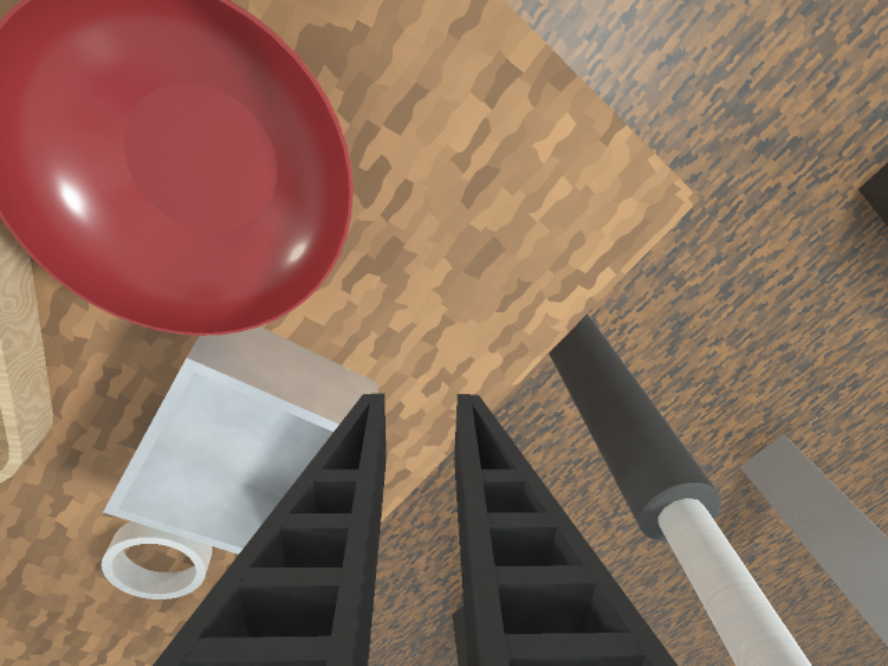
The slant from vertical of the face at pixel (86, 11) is 37°.
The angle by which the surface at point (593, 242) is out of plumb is 90°.
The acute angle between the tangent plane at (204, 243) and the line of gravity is 67°.
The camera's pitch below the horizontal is 59°.
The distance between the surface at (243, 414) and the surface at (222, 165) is 20.7 cm.
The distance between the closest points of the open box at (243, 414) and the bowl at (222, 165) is 0.8 cm.
